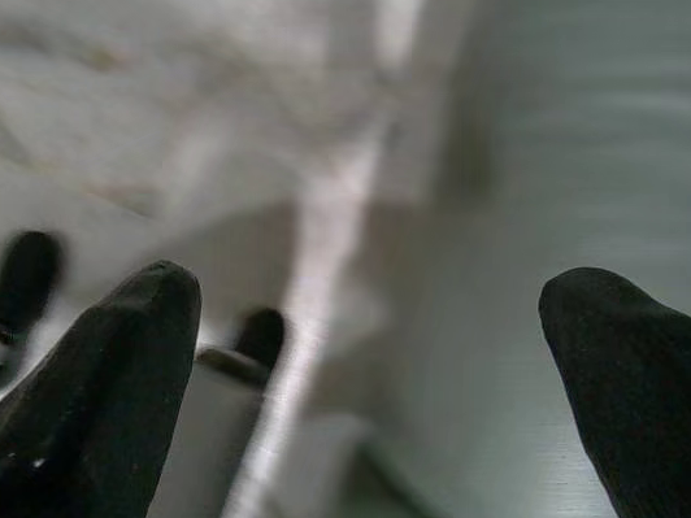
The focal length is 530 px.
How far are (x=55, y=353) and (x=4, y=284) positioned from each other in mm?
638

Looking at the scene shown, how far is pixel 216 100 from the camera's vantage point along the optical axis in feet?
2.128

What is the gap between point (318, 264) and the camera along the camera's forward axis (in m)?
0.661

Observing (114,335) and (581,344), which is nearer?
(114,335)

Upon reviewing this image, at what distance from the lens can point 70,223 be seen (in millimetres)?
626

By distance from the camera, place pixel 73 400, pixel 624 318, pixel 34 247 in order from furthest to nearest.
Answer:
pixel 34 247 > pixel 624 318 > pixel 73 400

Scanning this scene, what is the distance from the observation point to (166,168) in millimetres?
640

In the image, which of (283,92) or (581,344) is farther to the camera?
(283,92)

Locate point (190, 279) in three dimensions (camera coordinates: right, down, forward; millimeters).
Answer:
(-31, 4, 103)

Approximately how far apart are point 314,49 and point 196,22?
0.152 meters

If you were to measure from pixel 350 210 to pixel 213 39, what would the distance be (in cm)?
27.6

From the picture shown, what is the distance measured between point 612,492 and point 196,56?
675 mm

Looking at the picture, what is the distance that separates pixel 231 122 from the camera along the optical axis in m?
0.650

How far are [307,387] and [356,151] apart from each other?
30.4 centimetres

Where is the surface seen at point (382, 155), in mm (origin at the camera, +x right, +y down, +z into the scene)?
(46, -133, 671)

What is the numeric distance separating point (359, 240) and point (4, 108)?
1.522 ft

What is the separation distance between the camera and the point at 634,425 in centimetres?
7.6

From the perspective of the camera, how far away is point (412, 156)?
2.213 ft

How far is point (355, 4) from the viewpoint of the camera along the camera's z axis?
675mm

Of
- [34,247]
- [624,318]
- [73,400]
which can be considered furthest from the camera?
[34,247]

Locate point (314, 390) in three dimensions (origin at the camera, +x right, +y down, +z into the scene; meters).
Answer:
(-0.039, 0.164, 0.657)

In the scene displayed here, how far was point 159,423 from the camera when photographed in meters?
0.084

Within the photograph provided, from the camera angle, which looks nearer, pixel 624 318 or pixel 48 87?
pixel 624 318
